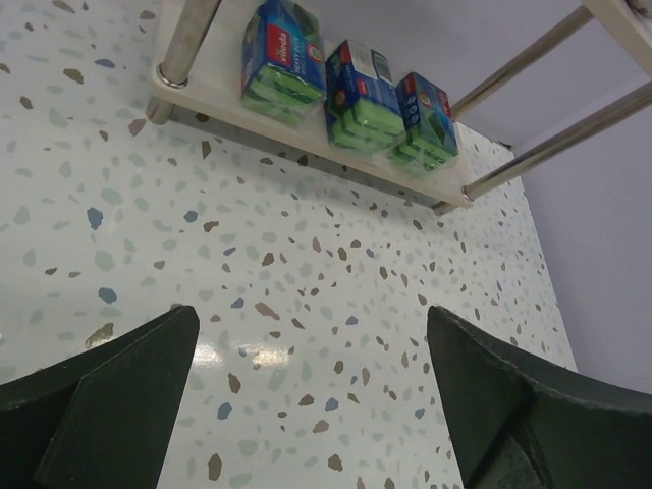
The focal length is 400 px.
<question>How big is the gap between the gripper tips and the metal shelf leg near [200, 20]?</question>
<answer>294 mm</answer>
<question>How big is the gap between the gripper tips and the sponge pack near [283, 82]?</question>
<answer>317 mm</answer>
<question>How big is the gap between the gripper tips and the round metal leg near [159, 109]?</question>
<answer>358 mm</answer>
